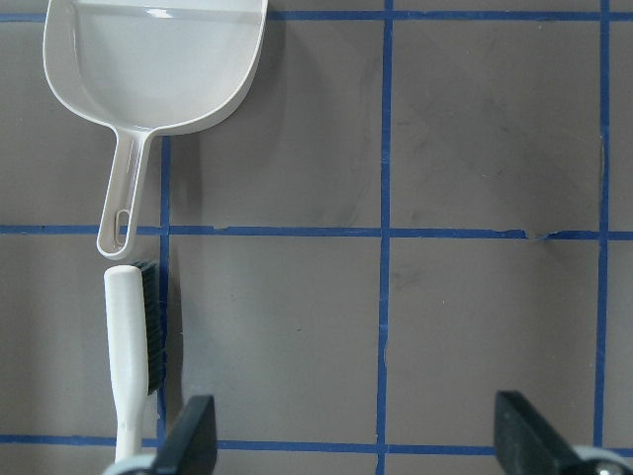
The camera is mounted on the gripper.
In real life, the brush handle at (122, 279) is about 186 millimetres long.
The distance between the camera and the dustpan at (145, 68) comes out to 506 millimetres.
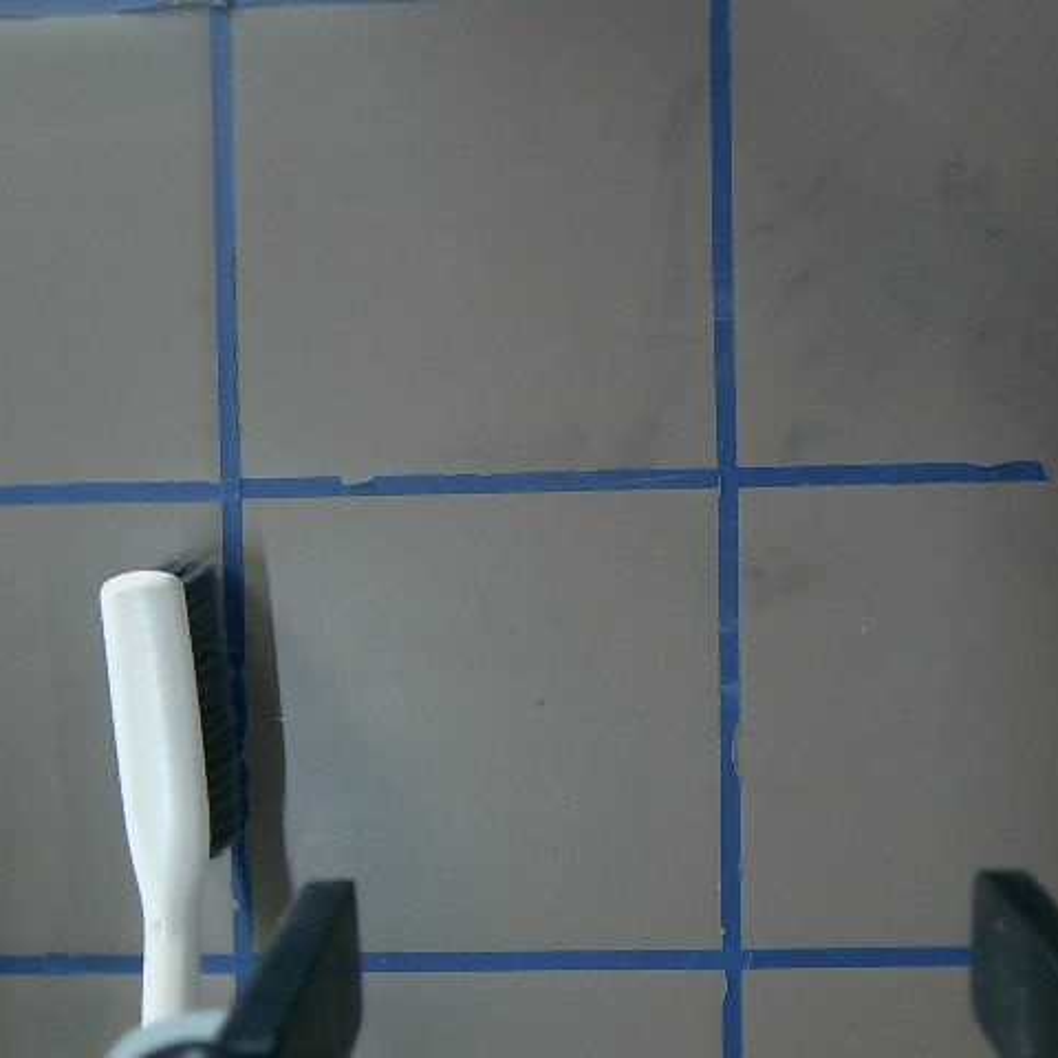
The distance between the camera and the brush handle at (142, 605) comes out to 448 millimetres.
